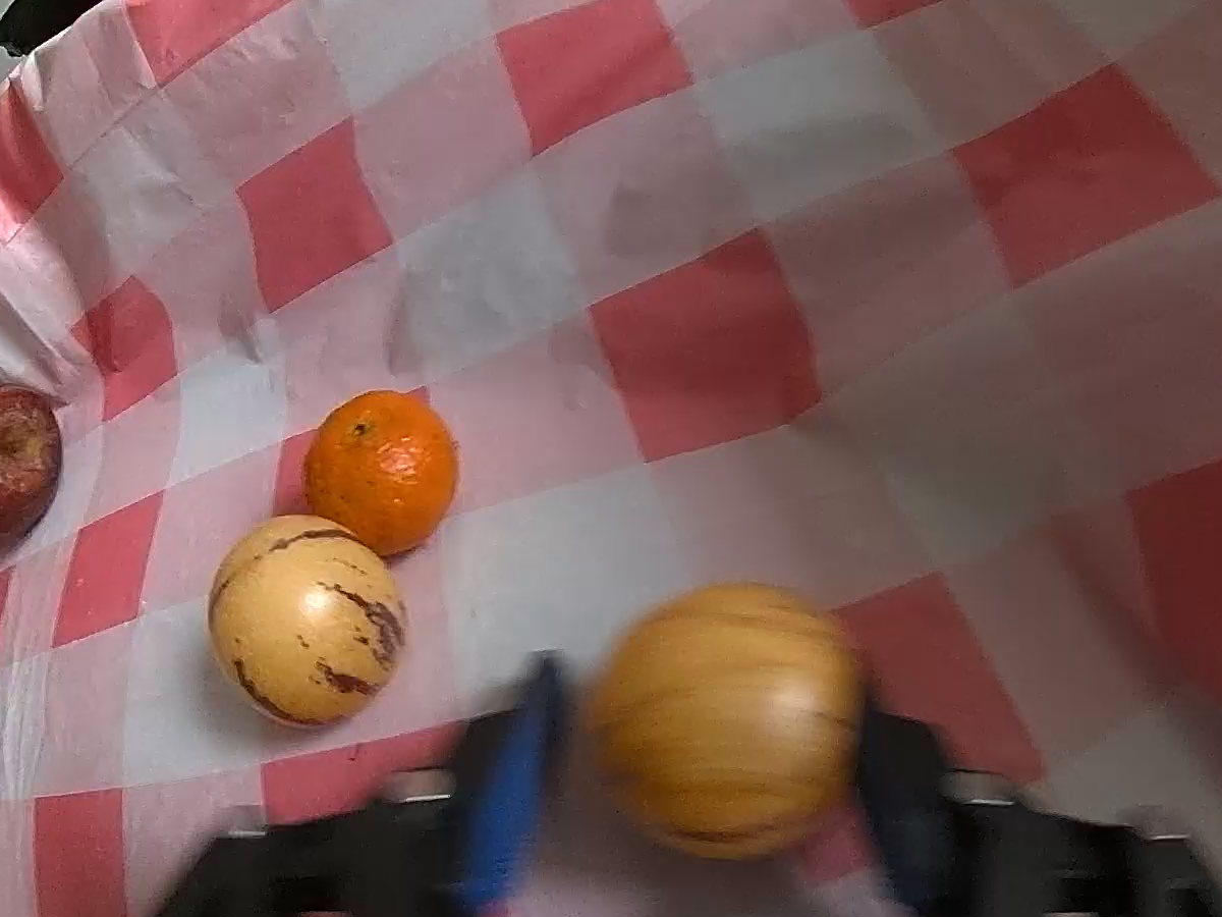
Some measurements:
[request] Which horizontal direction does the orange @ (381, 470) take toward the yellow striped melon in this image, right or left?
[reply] right
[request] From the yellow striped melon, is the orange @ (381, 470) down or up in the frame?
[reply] up
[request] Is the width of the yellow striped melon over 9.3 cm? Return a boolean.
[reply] False
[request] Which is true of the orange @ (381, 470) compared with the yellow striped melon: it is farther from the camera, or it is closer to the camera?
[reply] farther
